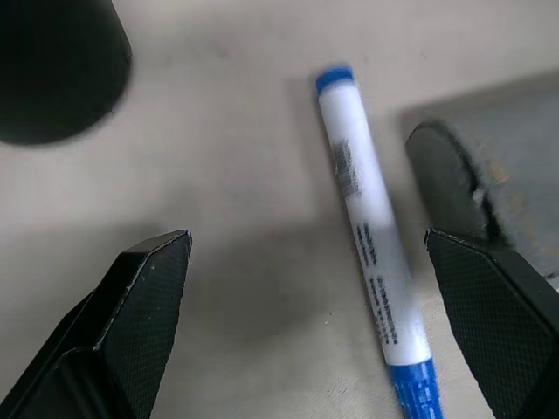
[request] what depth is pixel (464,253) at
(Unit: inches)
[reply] Close to 3.1 inches.
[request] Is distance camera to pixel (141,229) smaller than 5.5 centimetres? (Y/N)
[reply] N
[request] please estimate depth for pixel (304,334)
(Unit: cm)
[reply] Close to 10.7 centimetres.
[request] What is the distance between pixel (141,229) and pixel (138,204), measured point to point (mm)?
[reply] About 9 millimetres apart.
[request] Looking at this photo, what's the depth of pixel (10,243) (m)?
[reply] 0.106 metres, roughly.
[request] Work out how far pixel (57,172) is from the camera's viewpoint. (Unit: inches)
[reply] Roughly 4.5 inches.
